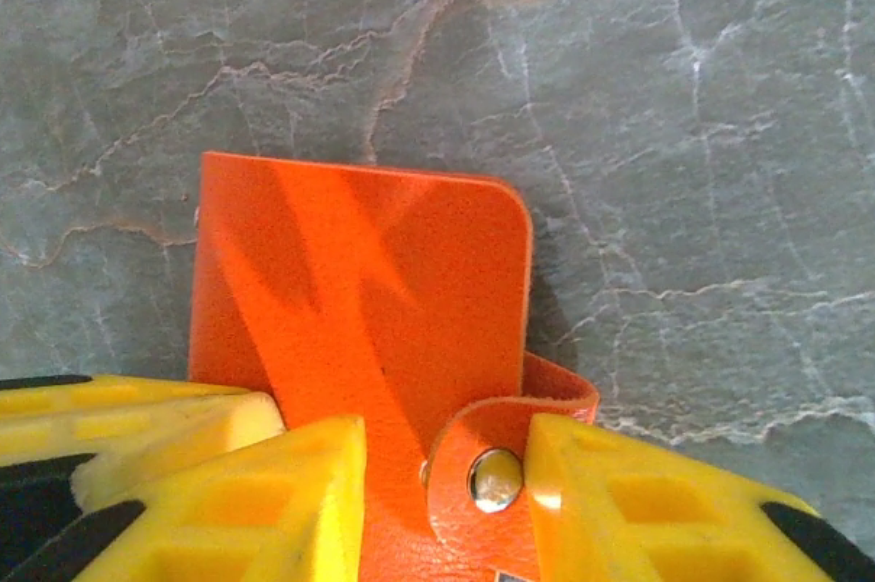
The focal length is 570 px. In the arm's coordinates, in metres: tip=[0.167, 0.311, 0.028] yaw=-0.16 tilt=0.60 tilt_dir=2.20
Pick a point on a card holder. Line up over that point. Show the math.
Card holder: at (358, 300)
Spot straight below the gripper: (449, 442)
Offset right in the picture ≈ -0.018 m
Offset up in the picture ≈ 0.022 m
Picture right, in the arm's axes = (cos(yaw), sin(yaw)) = (cos(-0.16), sin(-0.16)) = (0.987, -0.159)
Picture up, in the arm's axes = (-sin(yaw), cos(yaw)) = (0.159, 0.987)
Move = offset right × picture right + offset up × picture up = -0.018 × (0.987, -0.159) + 0.022 × (0.159, 0.987) = (-0.014, 0.025) m
Target = tip + move = (0.167, 0.311) + (-0.014, 0.025) = (0.153, 0.336) m
Distance to move = √((-0.014)² + 0.025²) = 0.029 m
Lined up before the move (within 0.02 m)? 0.029 ≥ 0.02, so no
